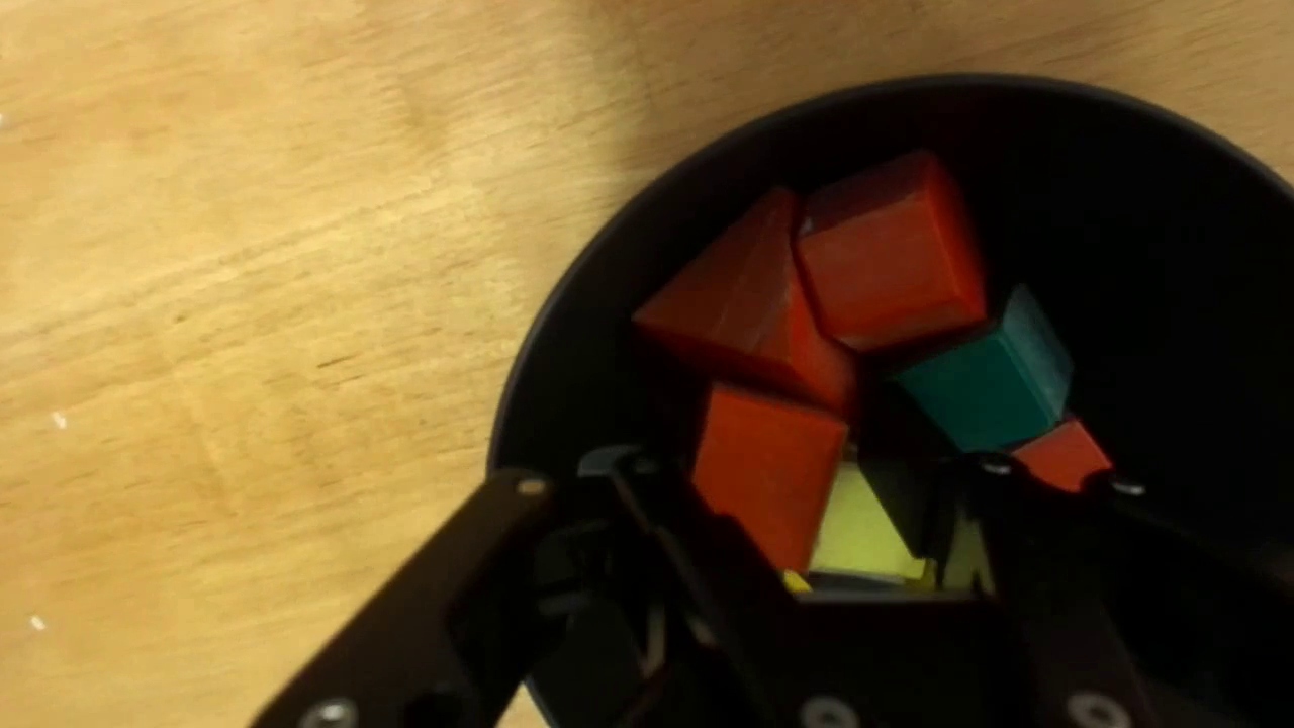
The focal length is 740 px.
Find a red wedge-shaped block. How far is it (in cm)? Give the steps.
Pixel: (743, 288)
Endpoints: (706, 249), (846, 406)
Apparent size = sqrt((846 - 706)^2 + (406 - 249)^2) = 210 px
Real size: about 4.4 cm
Depth = focal length * real size / apparent size = 740 * 4.4 / 210 = 15.5 cm
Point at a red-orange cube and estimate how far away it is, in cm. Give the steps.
Pixel: (773, 461)
Endpoints: (695, 461), (827, 497)
Apparent size = sqrt((827 - 695)^2 + (497 - 461)^2) = 137 px
Real size: about 2.7 cm
Depth = focal length * real size / apparent size = 740 * 2.7 / 137 = 14.6 cm
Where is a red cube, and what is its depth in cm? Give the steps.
Pixel: (896, 264)
Endpoints: (861, 173), (917, 342)
Apparent size = sqrt((917 - 861)^2 + (342 - 173)^2) = 178 px
Real size: about 3.6 cm
Depth = focal length * real size / apparent size = 740 * 3.6 / 178 = 15.0 cm
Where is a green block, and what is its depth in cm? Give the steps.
Pixel: (991, 390)
Endpoints: (965, 341), (1034, 437)
Apparent size = sqrt((1034 - 965)^2 + (437 - 341)^2) = 118 px
Real size: about 2.4 cm
Depth = focal length * real size / apparent size = 740 * 2.4 / 118 = 15.1 cm
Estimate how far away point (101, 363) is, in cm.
22.2
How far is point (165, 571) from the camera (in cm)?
23.5
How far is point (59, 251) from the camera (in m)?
0.21
